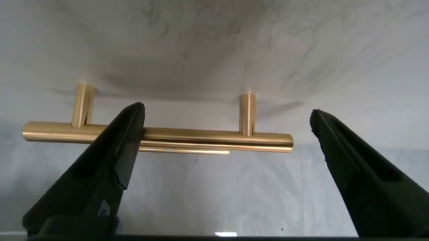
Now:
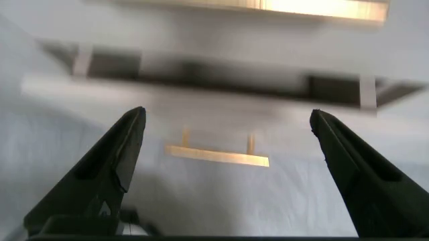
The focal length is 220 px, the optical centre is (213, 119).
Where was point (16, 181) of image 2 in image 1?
out of view
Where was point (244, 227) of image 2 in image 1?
out of view
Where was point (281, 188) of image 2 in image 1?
[269, 193]
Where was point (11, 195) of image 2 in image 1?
out of view
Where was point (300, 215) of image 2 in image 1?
[295, 225]
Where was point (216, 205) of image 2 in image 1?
[184, 227]
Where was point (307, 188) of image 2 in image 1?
[301, 189]
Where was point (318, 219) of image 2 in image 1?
[317, 227]
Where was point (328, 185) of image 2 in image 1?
[325, 182]
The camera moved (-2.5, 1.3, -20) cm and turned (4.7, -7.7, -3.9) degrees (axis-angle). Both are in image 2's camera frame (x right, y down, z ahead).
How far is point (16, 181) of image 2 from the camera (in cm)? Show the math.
In image 1: out of view, so can't triangulate
Depth ≈ 69.1 cm
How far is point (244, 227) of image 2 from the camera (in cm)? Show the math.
In image 1: out of view, so can't triangulate
Depth ≈ 65.3 cm
